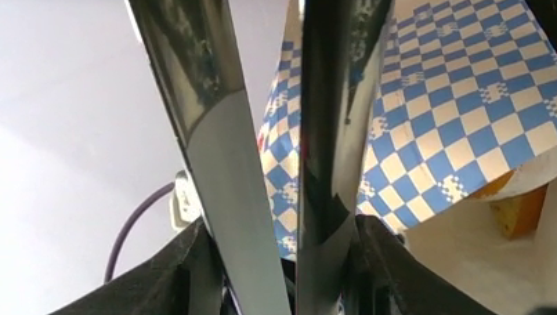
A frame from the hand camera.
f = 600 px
Of the spot at pixel (255, 73) and the spot at pixel (405, 290), the camera is closer to the spot at pixel (405, 290).
The range from the camera to the spot at pixel (163, 217) is 940 millimetres.
The spot at pixel (87, 8) and the spot at pixel (163, 217) sit about 326 millimetres from each other.
In this image, the depth of the spot at pixel (60, 254) is roughly 996 millimetres.
Comparing the spot at pixel (310, 78) and the spot at pixel (87, 8), the more distant object is the spot at pixel (87, 8).
The camera is separated from the spot at pixel (71, 205) by 967 millimetres.
Taking depth into account, the spot at pixel (310, 78) and the spot at pixel (71, 205) are 939 millimetres apart.
